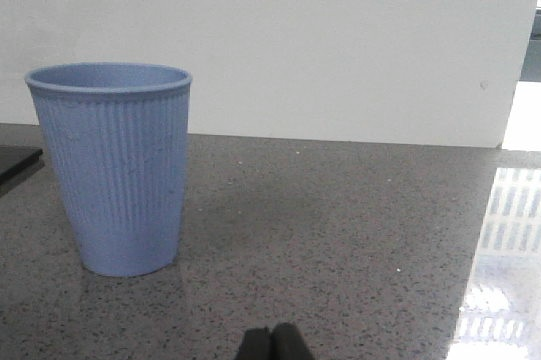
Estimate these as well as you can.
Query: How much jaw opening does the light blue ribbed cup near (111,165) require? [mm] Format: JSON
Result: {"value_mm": 67}
